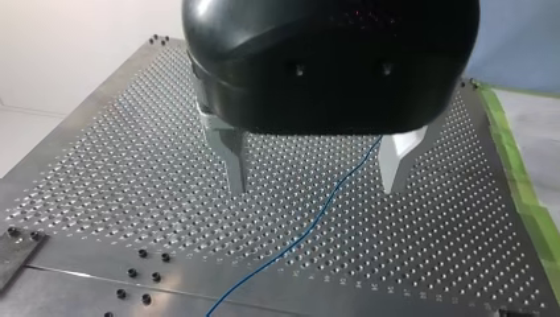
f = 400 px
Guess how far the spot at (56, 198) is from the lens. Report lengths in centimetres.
57.4cm

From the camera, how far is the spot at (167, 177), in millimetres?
628mm

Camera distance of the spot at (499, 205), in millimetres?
643mm

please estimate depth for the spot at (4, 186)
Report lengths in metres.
0.583m

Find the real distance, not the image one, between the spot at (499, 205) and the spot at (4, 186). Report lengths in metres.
0.753m

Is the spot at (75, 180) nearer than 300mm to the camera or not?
No

